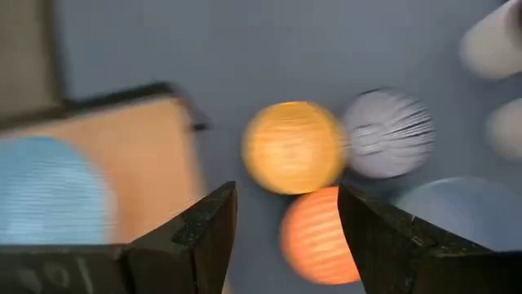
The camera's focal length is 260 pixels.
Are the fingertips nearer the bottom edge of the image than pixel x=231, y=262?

No.

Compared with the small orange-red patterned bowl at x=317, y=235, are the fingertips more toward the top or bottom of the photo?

The fingertips are closer to the top edge than the small orange-red patterned bowl at x=317, y=235.

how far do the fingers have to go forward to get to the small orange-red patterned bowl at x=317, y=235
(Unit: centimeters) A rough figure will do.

The small orange-red patterned bowl at x=317, y=235 is 18 cm ahead.

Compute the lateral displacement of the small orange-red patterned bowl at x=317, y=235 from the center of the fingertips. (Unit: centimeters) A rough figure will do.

Close to 6 cm to the right.

